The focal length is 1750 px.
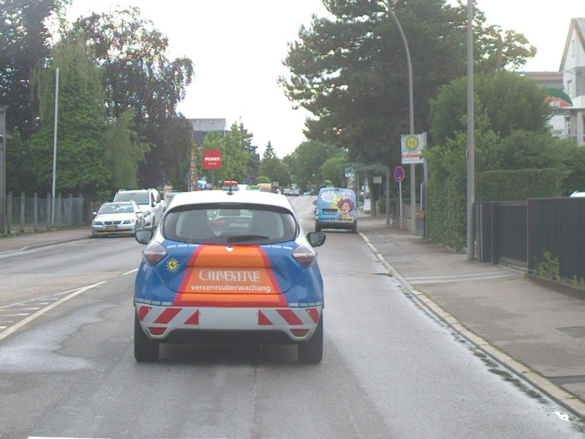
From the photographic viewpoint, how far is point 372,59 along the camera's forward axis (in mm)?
76599

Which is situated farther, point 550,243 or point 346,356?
point 550,243

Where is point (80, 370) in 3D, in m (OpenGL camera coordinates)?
(-1.85, -1.31, -15.16)

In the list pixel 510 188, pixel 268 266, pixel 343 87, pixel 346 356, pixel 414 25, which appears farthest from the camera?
pixel 343 87

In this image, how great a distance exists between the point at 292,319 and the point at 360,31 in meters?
60.7

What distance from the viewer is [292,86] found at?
3096 inches

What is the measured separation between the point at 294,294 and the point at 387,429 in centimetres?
315

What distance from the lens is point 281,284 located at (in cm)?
1482

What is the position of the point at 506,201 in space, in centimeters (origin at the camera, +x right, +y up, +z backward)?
(534, 46, -4381)

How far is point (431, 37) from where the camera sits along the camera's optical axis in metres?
73.4

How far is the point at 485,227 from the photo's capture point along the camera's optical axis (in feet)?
130

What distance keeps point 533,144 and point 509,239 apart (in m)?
7.65

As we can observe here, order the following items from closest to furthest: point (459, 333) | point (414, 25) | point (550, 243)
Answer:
point (459, 333) < point (550, 243) < point (414, 25)

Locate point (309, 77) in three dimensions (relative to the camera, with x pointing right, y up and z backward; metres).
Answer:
(0.77, 6.33, -78.42)

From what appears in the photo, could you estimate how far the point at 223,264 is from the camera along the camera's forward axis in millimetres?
14842

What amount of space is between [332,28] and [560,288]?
1918 inches

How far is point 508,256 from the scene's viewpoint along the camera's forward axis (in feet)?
124

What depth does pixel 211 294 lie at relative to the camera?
48.7 feet

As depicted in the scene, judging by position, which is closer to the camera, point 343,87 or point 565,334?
point 565,334

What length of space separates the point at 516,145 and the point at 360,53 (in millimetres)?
33698

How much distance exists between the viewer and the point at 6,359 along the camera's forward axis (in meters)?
16.2

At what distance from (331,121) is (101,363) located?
60564 millimetres
